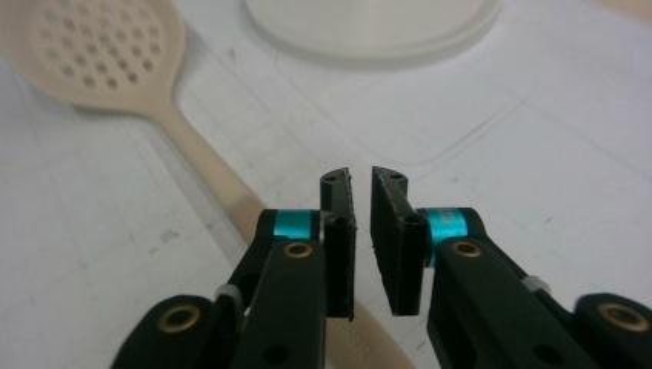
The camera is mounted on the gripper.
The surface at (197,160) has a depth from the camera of 19.1 cm.
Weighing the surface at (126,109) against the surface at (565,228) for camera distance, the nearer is the surface at (565,228).
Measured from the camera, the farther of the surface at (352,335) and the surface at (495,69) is the surface at (495,69).
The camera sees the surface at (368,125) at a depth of 19.9 cm.
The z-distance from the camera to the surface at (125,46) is 22.6 cm.
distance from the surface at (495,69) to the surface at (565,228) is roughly 11.6 cm
